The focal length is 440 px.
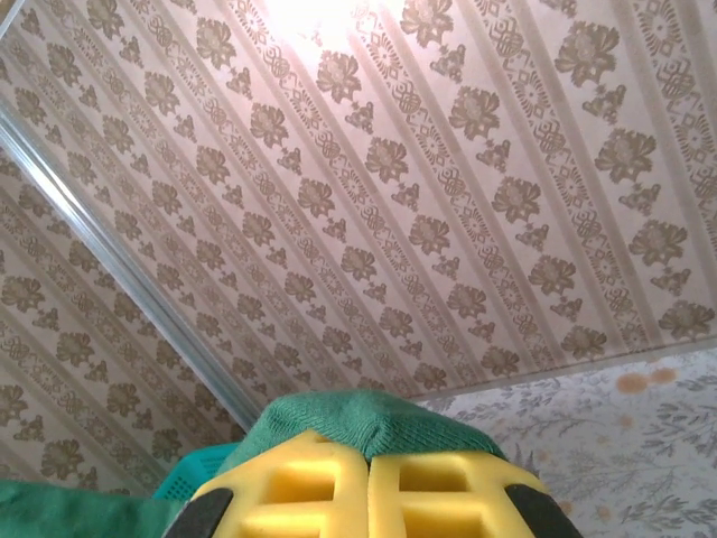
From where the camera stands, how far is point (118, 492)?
0.81 meters

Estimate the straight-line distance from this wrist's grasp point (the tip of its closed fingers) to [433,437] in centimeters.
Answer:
2.3

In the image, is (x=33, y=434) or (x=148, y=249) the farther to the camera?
(x=148, y=249)

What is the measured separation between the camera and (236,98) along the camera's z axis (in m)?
0.67

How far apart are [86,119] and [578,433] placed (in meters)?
0.96

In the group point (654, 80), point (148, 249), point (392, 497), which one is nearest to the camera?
point (392, 497)

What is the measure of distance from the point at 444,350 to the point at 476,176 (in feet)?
1.09

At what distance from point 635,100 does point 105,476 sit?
1.03 metres

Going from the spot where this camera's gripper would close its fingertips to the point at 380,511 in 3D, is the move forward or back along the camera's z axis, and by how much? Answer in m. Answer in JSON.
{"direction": "back", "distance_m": 0.036}

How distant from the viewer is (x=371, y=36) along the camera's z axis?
56.6 cm

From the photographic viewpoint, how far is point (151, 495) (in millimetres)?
858

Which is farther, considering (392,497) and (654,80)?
(654,80)

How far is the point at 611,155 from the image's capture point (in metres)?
0.55

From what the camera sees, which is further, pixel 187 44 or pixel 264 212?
pixel 264 212

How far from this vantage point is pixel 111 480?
81.0cm

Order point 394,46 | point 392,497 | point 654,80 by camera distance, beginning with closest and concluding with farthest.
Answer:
1. point 392,497
2. point 654,80
3. point 394,46

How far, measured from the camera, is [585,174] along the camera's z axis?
22.43 inches

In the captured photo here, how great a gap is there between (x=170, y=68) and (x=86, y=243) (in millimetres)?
440

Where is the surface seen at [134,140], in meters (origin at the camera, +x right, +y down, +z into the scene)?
(-0.408, -0.230, 0.781)

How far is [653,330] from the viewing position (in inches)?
25.55

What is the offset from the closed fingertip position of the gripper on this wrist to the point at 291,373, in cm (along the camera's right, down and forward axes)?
(-15.7, 19.9, 88.2)

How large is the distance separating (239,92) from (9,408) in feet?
2.12

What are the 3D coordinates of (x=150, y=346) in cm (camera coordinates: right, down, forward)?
(-46.4, 17.2, 95.6)

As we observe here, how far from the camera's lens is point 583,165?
0.56m

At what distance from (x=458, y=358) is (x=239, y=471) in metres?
0.77

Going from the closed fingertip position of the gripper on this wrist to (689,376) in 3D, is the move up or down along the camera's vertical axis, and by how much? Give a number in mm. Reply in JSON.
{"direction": "down", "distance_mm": 107}

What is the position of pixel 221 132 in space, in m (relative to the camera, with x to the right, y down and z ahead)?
(-0.231, -0.223, 0.715)
